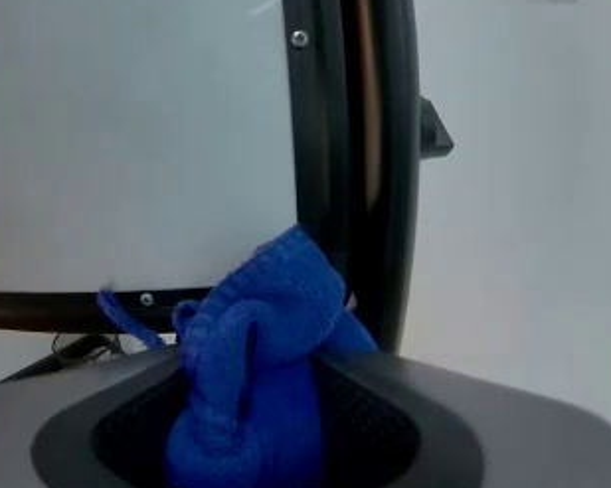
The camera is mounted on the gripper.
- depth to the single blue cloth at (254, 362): 9 centimetres
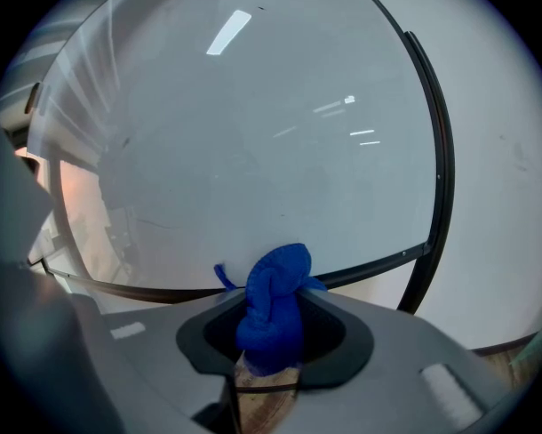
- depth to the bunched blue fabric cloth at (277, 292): 9 centimetres
